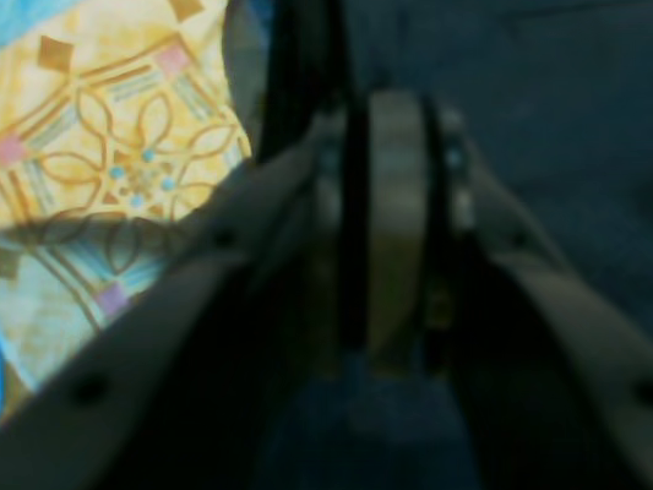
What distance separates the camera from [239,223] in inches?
3.60

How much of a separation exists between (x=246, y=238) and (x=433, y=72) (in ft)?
0.315

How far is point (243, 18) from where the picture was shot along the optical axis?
16.8 cm

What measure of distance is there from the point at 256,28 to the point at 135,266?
0.068 m

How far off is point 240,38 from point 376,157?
0.084 metres

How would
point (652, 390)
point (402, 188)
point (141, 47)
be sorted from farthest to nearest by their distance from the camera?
point (141, 47), point (402, 188), point (652, 390)

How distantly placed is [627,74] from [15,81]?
157 millimetres

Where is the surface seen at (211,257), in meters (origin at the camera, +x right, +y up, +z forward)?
(-0.014, -0.001, 0.085)

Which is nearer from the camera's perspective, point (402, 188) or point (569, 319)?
point (569, 319)

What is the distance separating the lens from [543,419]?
0.239 ft

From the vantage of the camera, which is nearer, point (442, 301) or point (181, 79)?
point (442, 301)

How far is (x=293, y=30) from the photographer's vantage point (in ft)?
0.505

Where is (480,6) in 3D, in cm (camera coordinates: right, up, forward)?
(4.0, 6.2, 16.6)

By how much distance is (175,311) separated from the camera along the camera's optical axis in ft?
0.249

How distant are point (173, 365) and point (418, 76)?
117 millimetres

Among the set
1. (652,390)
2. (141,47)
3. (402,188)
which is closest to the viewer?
(652,390)

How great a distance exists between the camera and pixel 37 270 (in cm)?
17.2

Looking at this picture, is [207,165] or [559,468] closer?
[559,468]

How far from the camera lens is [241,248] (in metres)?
0.087

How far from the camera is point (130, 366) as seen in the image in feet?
0.224

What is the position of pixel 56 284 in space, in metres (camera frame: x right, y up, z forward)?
(-0.066, -0.009, 0.173)

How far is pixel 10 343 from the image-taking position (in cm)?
17.3

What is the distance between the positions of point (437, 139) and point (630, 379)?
0.162ft
